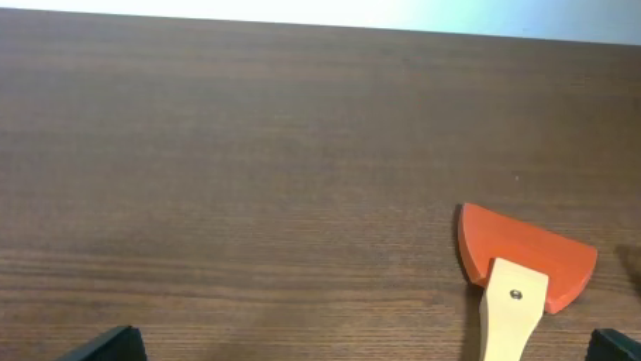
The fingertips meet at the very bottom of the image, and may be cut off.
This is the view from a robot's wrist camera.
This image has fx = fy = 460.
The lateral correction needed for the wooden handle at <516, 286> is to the right.
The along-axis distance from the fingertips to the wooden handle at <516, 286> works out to 155 mm.
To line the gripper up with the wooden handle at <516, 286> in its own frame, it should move 94 mm right and 102 mm down.
